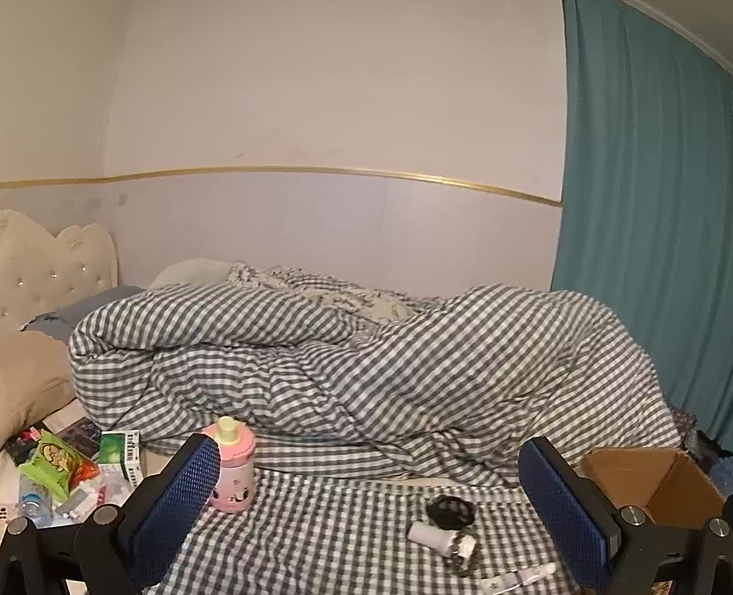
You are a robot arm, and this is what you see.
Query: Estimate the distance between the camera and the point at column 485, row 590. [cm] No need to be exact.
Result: 35
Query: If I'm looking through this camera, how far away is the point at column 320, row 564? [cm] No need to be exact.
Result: 40
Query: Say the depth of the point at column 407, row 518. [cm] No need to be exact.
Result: 50
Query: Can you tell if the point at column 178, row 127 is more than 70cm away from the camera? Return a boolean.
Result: true
